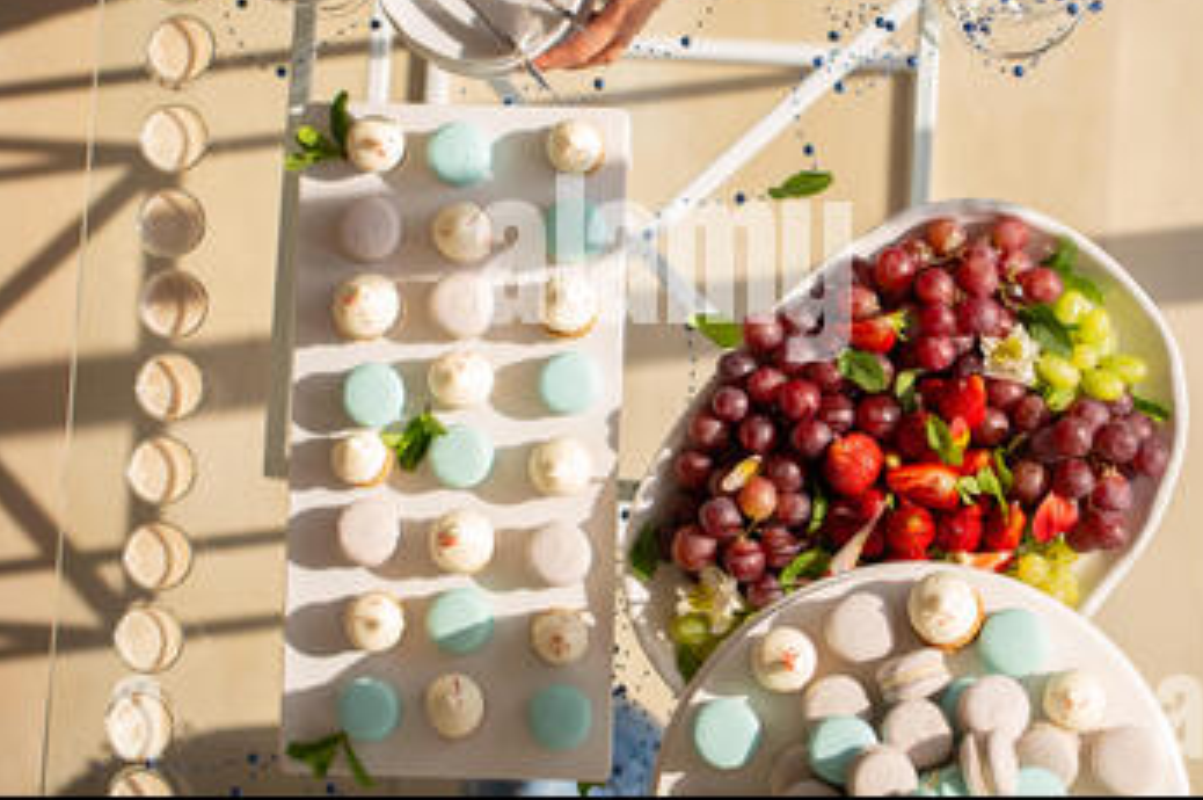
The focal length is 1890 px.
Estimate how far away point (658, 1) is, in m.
1.363
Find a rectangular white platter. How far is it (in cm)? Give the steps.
Pixel: (422, 488)
Endpoints: (443, 773), (471, 106)
Span in the image = sqrt((471 - 443)^2 + (773 - 106)^2) = 668 px
Real span ≈ 45.8 cm
Distance = focal length * real span / span in the image = 1890 * 45.8 / 668 = 129.6 cm
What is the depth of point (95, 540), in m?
1.340
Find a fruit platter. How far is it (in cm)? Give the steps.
Pixel: (916, 429)
Endpoints: (624, 540), (1166, 325)
Span in the image = sqrt((1166 - 624)^2 + (540 - 325)^2) = 583 px
Real span ≈ 40.1 cm
Distance = focal length * real span / span in the image = 1890 * 40.1 / 583 = 130.0 cm
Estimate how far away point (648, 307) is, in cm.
137.1
